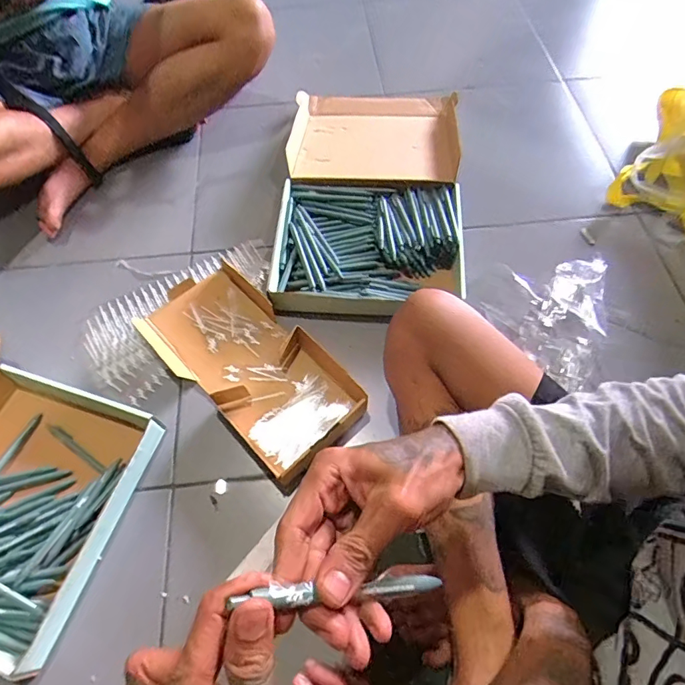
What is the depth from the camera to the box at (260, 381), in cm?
69.8
